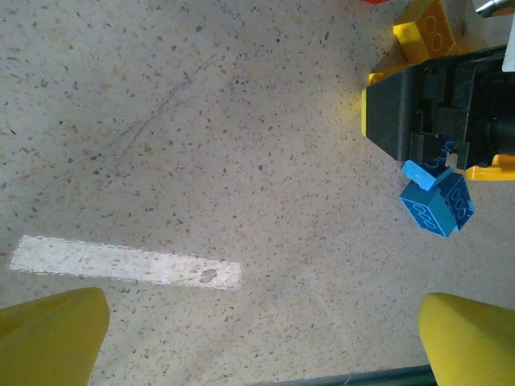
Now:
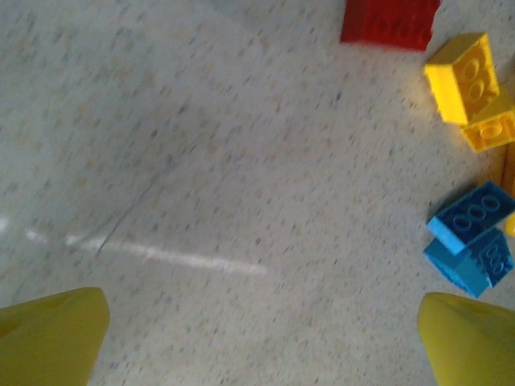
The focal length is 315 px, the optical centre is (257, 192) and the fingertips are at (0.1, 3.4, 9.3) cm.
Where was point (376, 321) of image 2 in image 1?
[363, 264]
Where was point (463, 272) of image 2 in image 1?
[435, 209]
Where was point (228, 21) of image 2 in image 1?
out of view
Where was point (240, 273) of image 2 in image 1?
[245, 199]
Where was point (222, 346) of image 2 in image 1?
[227, 278]
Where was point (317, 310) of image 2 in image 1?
[312, 248]
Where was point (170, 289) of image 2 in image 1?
[181, 210]
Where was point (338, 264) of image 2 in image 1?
[329, 200]
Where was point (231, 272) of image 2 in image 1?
[237, 196]
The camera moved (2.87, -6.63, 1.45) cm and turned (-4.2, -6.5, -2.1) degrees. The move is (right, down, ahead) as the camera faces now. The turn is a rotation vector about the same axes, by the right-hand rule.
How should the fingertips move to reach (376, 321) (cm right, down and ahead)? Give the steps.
Match in image 1: (363, 264)
Lens distortion: small
Corrected for the turn = (363, 264) rotated by (4.2, 6.5, 2.1) degrees = (400, 247)
Disparity in y = 247 − 321 = -74 px
Pixels from centre = 247 − 192 = 55 px
Depth = (focal length × move down − pixels from centre × move ahead) ÷ disparity = (315 × (-6.63) − 55 × 1.45) ÷ (-74) = (-2088.45 − 79.75) ÷ (-74) = -2168.2 ÷ (-74) = 29.3 cm
Right of the camera ≈ 11.3 cm
Down from the camera ≈ 12.1 cm
Offset = (right, down, depth) − fingertips = (11.3, 12.1, 29.3) − (0.1, 3.4, 9.3) = (11.2, 8.7, 20.0) cm
Would the fingertips close on that exact spot? no
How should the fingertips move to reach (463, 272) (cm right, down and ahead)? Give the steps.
Match in image 1: (435, 209)
Lens distortion: small
Corrected for the turn = (435, 209) rotated by (4.2, 6.5, 2.1) degrees = (485, 194)
Disparity in y = 194 − 272 = -78 px
Pixels from centre = 194 − 192 = 2 px
Depth = (focal length × move down − pixels from centre × move ahead) ÷ disparity = (315 × (-6.63) − 2 × 1.45) ÷ (-78) = (-2088.45 − 2.9) ÷ (-78) = -2091.35 ÷ (-78) = 26.8 cm
Right of the camera ≈ 17.8 cm
Down from the camera ≈ 6.9 cm
Offset = (right, down, depth) − fingertips = (17.8, 6.9, 26.8) − (0.1, 3.4, 9.3) = (17.7, 3.5, 17.5) cm
Would the fingertips close on that exact spot? no
